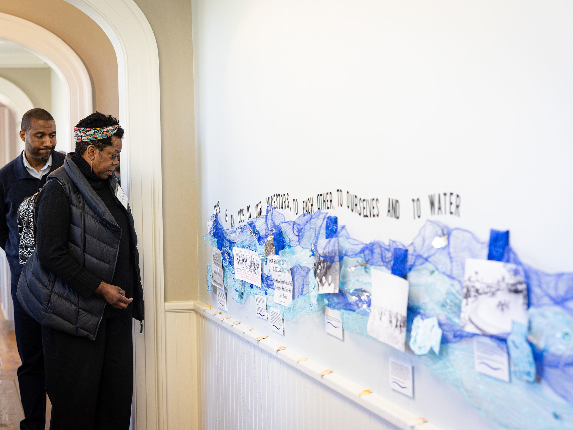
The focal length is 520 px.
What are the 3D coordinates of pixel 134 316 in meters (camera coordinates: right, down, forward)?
(-0.69, 0.46, 2.36)

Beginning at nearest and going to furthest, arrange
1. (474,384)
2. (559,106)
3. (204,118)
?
(559,106), (474,384), (204,118)

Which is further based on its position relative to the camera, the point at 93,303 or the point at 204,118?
the point at 204,118

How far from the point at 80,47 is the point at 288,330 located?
343 cm

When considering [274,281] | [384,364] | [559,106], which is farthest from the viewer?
[274,281]

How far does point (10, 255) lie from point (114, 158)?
35.6 inches

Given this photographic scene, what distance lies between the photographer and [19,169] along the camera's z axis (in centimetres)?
262

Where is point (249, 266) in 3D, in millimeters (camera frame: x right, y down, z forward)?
(-143, 196, 1983)

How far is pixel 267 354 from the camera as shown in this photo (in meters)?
1.93

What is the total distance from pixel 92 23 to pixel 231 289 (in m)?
2.92

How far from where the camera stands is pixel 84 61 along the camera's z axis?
4250 mm

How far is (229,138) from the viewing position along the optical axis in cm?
219

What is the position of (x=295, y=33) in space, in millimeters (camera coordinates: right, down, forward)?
(27, -577, 1656)

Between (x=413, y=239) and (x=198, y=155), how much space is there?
1625mm

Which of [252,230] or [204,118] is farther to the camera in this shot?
[204,118]

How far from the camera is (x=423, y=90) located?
3.73 ft

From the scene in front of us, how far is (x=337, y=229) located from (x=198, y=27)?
153cm

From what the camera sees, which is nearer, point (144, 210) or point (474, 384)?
point (474, 384)

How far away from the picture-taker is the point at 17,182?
263 cm

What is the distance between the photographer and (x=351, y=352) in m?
1.45

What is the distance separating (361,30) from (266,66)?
58 cm

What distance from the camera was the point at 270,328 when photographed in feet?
6.29

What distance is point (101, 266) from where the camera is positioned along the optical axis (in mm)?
2131
